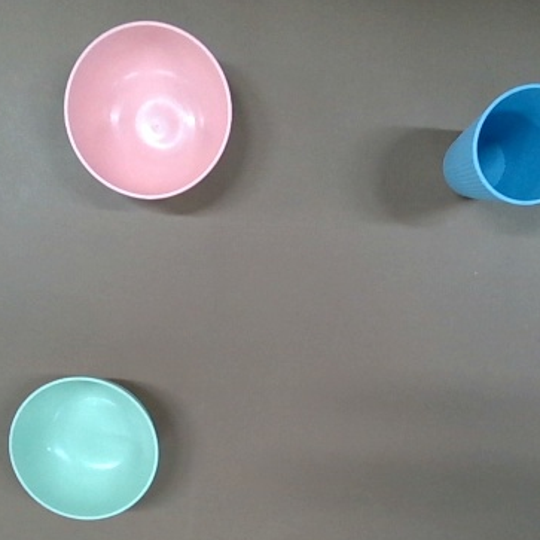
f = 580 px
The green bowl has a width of 13.4 cm.
